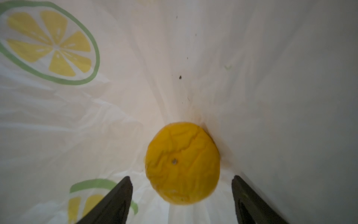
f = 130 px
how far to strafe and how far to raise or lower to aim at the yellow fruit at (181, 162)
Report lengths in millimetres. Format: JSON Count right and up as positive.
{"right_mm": 0, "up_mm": 17}
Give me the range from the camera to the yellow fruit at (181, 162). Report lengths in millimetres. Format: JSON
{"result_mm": 87}
